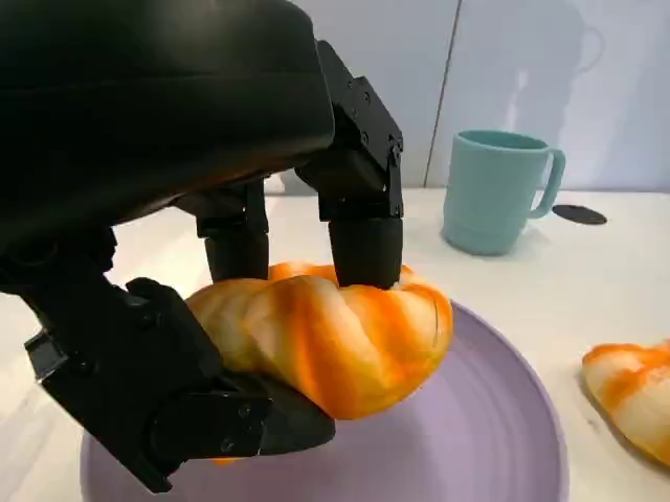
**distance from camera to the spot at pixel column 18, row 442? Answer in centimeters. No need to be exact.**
I'd say 19 centimeters.

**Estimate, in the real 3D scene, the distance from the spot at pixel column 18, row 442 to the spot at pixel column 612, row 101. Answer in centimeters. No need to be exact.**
They're about 65 centimeters apart.

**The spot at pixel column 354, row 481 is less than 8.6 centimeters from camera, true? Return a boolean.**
false

